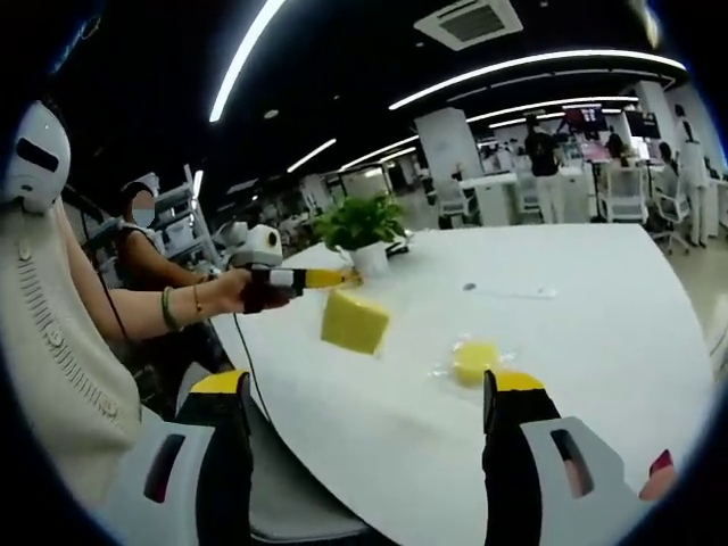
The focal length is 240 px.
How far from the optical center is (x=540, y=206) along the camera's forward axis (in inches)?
87.13

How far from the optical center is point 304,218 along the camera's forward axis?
585.4 centimetres

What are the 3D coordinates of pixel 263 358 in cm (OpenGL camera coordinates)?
(-30.7, -26.9, -64.0)

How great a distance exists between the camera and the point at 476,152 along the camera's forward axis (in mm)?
4948

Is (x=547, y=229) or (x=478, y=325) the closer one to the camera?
(x=478, y=325)

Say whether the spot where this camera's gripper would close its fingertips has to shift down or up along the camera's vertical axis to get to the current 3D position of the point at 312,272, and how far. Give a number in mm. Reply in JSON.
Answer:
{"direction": "up", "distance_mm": 51}

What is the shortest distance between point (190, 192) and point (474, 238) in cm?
255.0

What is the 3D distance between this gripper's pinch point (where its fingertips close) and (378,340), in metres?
0.187

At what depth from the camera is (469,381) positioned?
1.165 feet

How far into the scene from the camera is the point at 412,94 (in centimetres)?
354.4

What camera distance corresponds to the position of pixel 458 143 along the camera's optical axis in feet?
16.320

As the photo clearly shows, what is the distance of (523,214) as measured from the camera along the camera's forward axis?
2770mm

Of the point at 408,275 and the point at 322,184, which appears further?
the point at 322,184

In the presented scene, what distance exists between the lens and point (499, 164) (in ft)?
15.025

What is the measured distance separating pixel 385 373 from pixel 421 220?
17.565ft

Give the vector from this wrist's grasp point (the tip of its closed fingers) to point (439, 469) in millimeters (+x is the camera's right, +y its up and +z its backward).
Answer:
(88, -214, -101)

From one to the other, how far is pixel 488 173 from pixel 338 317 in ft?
19.303

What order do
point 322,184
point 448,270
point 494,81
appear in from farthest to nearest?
point 322,184 → point 494,81 → point 448,270

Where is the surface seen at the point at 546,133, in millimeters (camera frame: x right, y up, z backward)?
(1998, 1499, -1775)

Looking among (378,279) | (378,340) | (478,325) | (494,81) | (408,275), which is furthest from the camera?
(494,81)

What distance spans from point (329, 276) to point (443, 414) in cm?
27.9

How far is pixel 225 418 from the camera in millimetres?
64

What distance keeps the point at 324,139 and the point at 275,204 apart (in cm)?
203.1

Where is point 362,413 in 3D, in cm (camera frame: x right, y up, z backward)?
(-0.6, -25.7, -37.3)

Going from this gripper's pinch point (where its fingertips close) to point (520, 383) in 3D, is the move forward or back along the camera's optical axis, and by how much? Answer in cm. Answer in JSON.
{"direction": "back", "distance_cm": 5.4}

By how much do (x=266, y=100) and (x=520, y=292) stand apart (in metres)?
3.781

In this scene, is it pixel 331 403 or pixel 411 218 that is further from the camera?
pixel 411 218
